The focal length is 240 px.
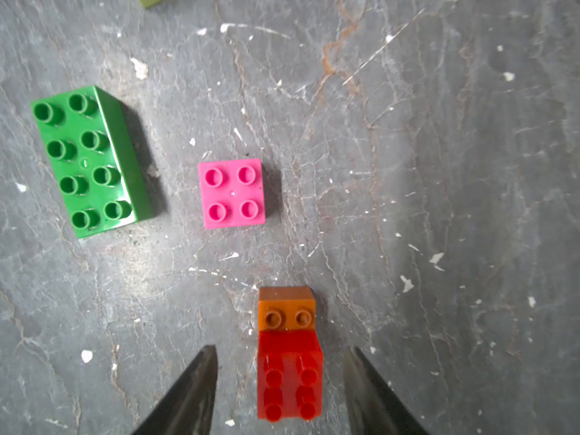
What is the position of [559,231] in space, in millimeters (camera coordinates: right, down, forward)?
(178, 9, 166)

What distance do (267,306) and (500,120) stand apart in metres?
0.176

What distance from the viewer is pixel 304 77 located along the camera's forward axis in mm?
141

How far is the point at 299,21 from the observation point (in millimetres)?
138

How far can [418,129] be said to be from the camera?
0.493ft

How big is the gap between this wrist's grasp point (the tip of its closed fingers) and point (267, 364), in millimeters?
24

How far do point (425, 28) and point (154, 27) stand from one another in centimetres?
15.4

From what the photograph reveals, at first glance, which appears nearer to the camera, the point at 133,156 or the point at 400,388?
the point at 133,156

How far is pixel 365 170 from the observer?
5.89 inches

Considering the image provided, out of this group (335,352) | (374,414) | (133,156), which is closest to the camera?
(374,414)

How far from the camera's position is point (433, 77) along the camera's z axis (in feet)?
0.486

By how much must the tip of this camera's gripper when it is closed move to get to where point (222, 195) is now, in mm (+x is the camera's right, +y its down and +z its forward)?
(-33, -62, 29)

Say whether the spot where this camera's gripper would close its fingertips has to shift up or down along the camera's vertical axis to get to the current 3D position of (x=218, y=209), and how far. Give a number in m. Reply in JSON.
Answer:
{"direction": "up", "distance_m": 0.055}

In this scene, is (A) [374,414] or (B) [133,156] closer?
(A) [374,414]

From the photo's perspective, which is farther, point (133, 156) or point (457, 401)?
point (457, 401)

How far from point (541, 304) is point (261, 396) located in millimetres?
194

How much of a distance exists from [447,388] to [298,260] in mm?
135

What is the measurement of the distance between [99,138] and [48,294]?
0.096m

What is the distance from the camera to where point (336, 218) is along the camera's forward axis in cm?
15.1

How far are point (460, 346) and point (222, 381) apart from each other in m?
0.160

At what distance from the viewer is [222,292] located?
0.149 metres

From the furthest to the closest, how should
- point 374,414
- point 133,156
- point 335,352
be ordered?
1. point 335,352
2. point 133,156
3. point 374,414

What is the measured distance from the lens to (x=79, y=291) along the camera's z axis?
140 millimetres

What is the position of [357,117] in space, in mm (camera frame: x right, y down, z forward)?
(40, -55, 146)

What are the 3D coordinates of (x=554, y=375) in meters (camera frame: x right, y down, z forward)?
(0.187, 0.104, 0.177)

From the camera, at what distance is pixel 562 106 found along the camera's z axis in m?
0.158

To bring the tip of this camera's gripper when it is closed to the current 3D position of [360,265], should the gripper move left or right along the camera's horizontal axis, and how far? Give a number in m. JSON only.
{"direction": "right", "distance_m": 0.046}
